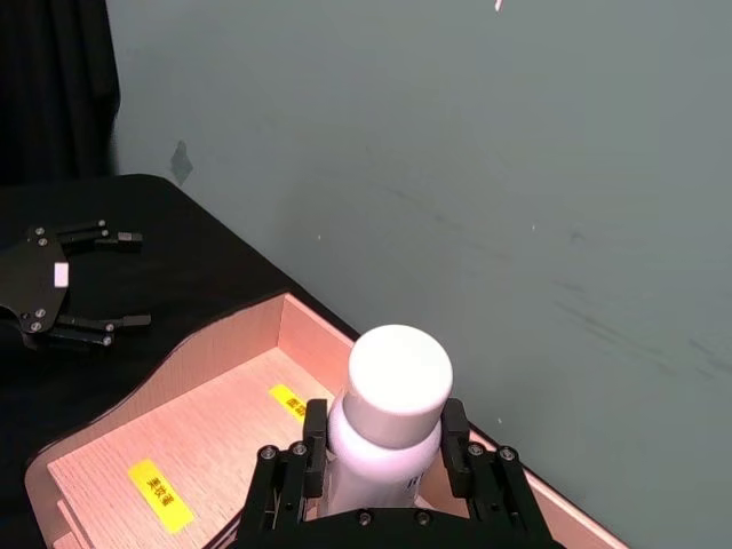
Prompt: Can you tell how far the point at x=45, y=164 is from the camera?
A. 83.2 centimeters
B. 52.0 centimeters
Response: A. 83.2 centimeters

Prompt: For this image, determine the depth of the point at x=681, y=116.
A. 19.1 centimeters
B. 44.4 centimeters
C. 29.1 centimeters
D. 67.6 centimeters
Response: C. 29.1 centimeters

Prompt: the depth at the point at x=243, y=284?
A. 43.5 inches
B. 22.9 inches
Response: B. 22.9 inches

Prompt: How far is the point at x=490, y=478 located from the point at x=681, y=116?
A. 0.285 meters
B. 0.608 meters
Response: A. 0.285 meters

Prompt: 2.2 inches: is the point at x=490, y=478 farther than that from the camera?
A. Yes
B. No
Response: A. Yes

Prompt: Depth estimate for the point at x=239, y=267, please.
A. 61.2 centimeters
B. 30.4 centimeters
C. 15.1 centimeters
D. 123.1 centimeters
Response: A. 61.2 centimeters

